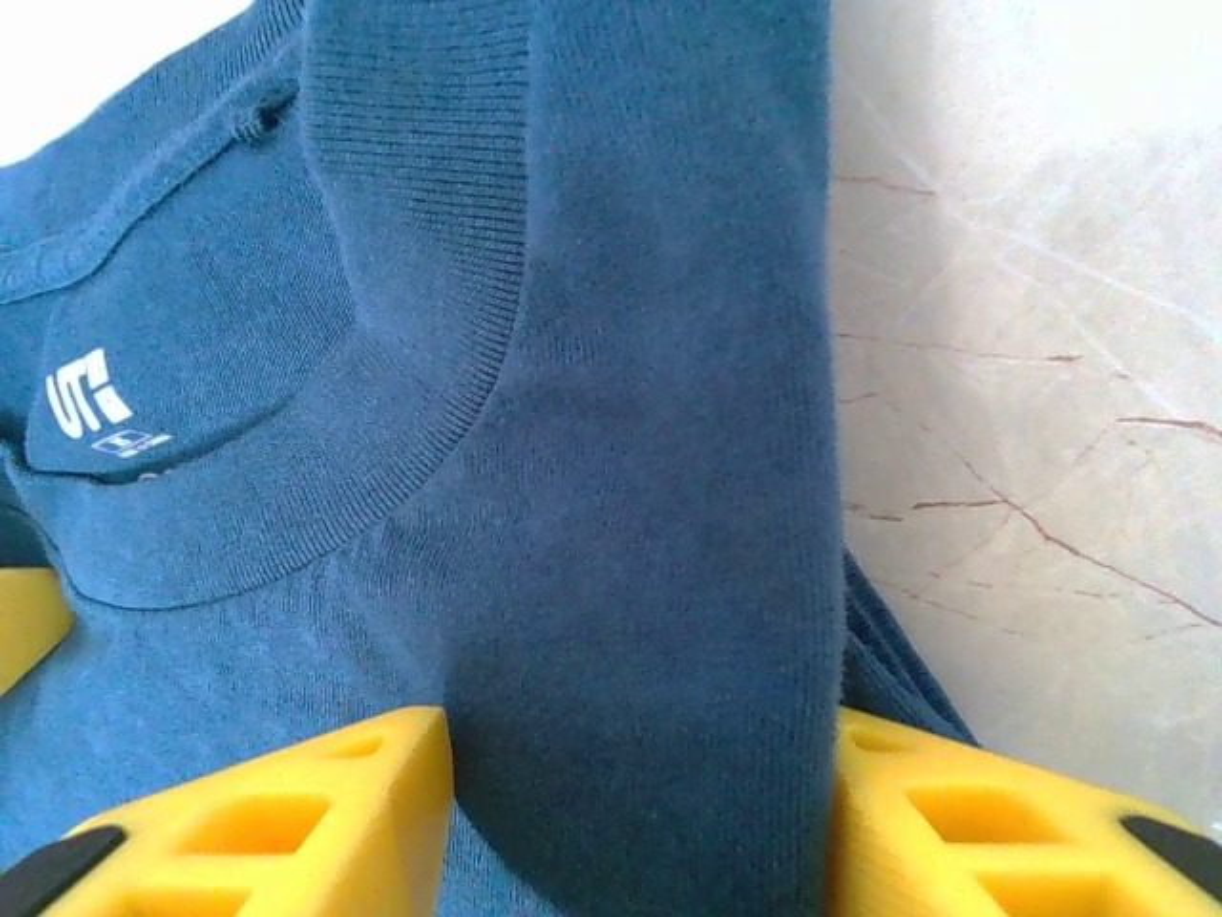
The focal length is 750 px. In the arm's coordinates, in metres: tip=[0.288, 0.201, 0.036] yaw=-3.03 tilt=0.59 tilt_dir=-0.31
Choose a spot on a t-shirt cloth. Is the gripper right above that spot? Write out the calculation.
T-shirt cloth: at (417, 362)
Spot straight below the gripper: (614, 744)
Offset right in the image ≈ -0.031 m
Offset up in the image ≈ 0.046 m
Image right, in the arm's axes = (cos(yaw), sin(yaw)) = (cos(-3.03), sin(-3.03)) = (-0.994, -0.111)
Image up, in the arm's axes = (-sin(yaw), cos(yaw)) = (0.111, -0.994)
Move = offset right · image right + offset up · image up = -0.031 · (-0.994, -0.111) + 0.046 · (0.111, -0.994) = (0.036, -0.042) m
New position = tip + move = (0.288, 0.201) + (0.036, -0.042) = (0.324, 0.159) m
Distance to move = √(0.036² + (-0.042)²) = 0.055 m
Lined up (within 0.02 m)? 0.055 ≥ 0.02, so no
